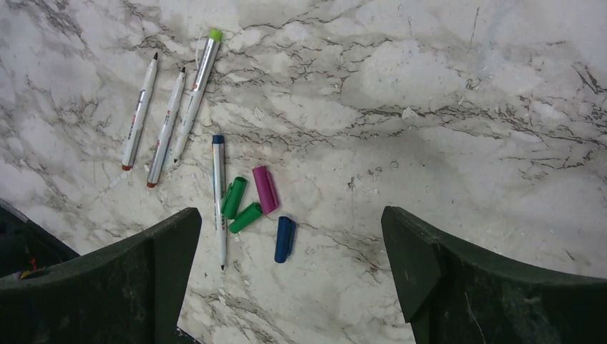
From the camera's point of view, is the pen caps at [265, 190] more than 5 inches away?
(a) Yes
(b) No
a
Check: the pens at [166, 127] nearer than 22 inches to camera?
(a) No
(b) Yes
b
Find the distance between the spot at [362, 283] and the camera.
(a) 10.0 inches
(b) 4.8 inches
a
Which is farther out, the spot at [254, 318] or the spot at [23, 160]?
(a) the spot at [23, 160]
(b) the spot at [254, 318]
a
